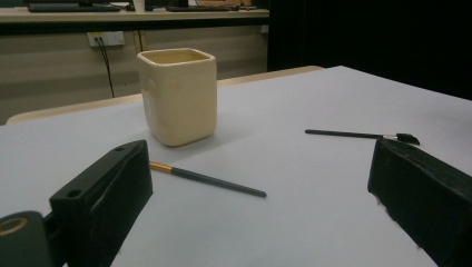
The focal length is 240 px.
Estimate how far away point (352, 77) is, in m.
0.620
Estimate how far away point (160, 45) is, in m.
1.483
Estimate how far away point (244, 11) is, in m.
1.734
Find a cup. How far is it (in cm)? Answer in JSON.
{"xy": [177, 70], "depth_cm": 26.9}
